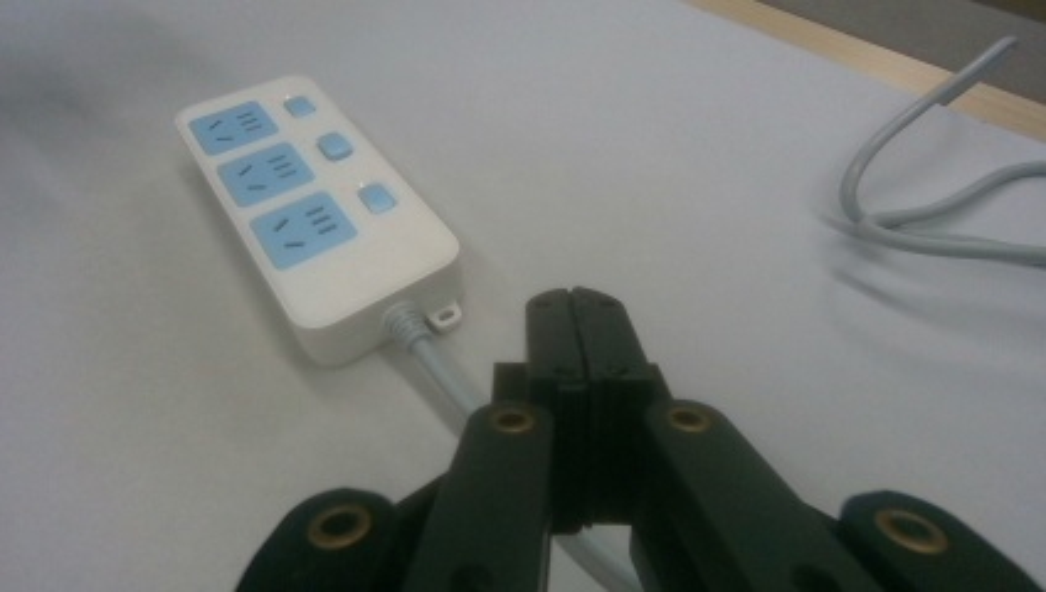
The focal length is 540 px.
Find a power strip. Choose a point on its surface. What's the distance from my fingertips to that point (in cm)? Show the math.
Where the fingertips would meet: pixel (564, 327), depth ~ 11.2 cm
Power strip: pixel (354, 250), depth ~ 21.2 cm
Ahead = object depth - fingertip depth = 21.2 - 11.2 = 10.0 cm
Right of the fingertips ~ -7.5 cm
Down from the fingertips ~ -2.4 cm
Straight-line distance = sqrt(ahead**2 + right**2 + down**2) = sqrt(10.0**2 + (-7.5)**2 + (-2.4)**2) = 12.7 cm
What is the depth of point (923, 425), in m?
0.207
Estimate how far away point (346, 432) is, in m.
0.197
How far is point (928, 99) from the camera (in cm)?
28.8
